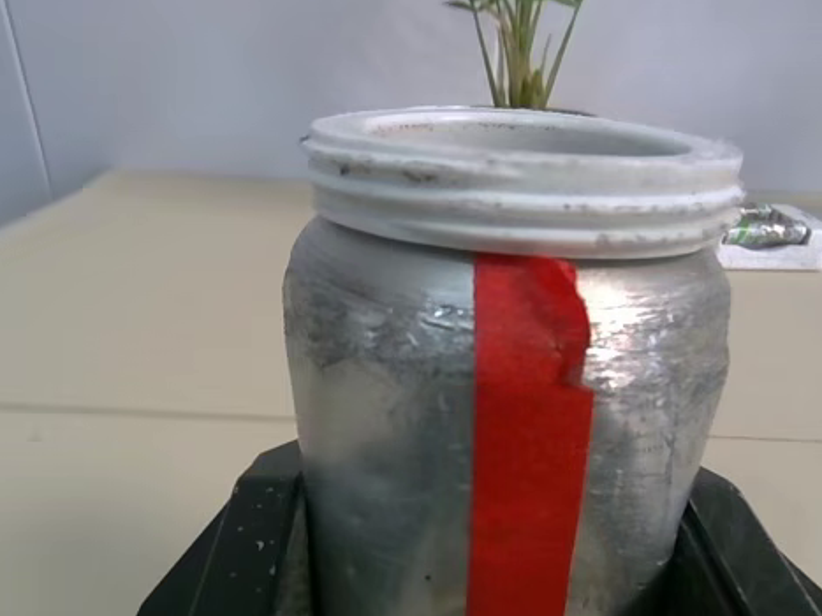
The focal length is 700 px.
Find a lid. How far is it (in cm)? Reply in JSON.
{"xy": [484, 180], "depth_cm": 5.5}
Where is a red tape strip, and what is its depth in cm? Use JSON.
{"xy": [532, 321], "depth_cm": 5.7}
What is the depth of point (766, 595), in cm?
6.1
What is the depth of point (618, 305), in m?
0.059
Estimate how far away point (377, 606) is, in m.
0.069
